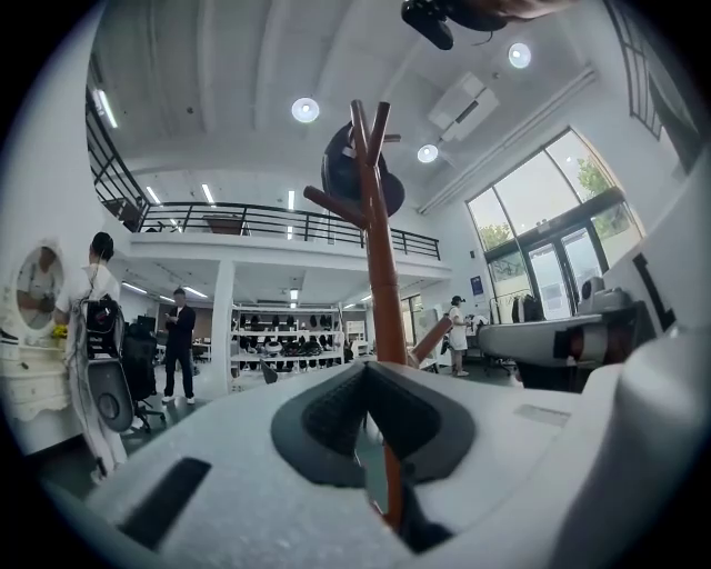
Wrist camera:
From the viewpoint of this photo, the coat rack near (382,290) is 0.18m away.
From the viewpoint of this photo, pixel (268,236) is 3.26m away.
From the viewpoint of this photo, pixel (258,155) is 3.14m away.
